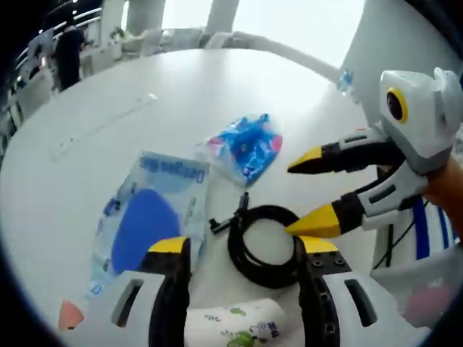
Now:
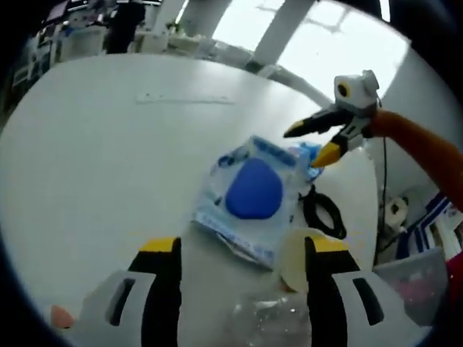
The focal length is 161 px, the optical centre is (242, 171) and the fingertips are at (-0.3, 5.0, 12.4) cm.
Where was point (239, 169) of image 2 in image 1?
[123, 213]
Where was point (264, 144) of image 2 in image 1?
[155, 161]
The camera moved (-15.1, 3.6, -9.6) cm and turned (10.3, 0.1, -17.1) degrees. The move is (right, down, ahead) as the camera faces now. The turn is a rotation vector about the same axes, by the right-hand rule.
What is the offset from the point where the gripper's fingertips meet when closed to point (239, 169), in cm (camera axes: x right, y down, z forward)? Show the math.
Same point in image 1: (123, 213)
Lens distortion: too large to triangulate
Depth by eye ≈ 23.8 cm
Right of the camera = (x - centre x) * depth / focal length = (239 - 242) * 23.8 / 161 = -0.4 cm
Down from the camera = (y - centre y) * depth / focal length = (169 - 171) * 23.8 / 161 = -0.3 cm
Offset = (right, down, depth) - fingertips = (-0.4, -0.3, 23.8) - (-0.3, 5.0, 12.4) = (-0.1, -5.3, 11.4) cm
Between the fingers? no
